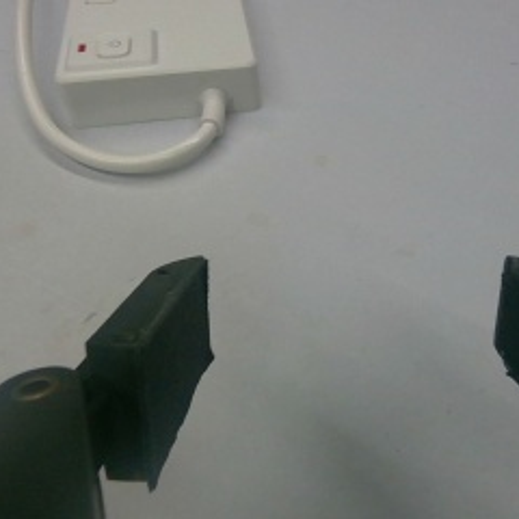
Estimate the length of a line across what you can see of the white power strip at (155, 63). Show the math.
True size ≈ 8.4 cm
Edges: (59, 63), (254, 63)
Apparent size = 254 - 59 = 195 px
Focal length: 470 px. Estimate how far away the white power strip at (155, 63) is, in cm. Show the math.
Distance from the camera = focal length * true size / apparent size = 470 * 8.4 / 195 = 20.2 cm
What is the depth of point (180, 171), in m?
0.199
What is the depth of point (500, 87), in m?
0.244
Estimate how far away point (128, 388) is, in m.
0.067
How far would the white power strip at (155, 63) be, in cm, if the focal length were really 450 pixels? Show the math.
Distance from the camera = focal length * true size / apparent size = 450 * 8.4 / 195 = 19.4 cm
